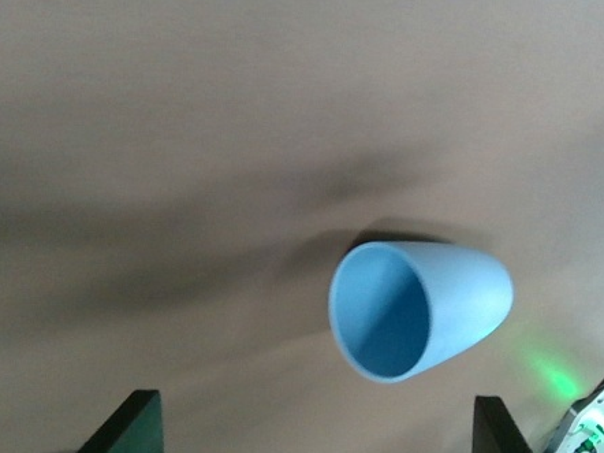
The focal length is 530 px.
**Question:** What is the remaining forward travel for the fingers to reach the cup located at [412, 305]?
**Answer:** Looks like 18.7 centimeters.

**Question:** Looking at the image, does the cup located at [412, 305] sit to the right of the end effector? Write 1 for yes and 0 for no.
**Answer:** 1

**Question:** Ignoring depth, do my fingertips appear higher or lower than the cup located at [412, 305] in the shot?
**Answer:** The fingertips are lower in the shot.

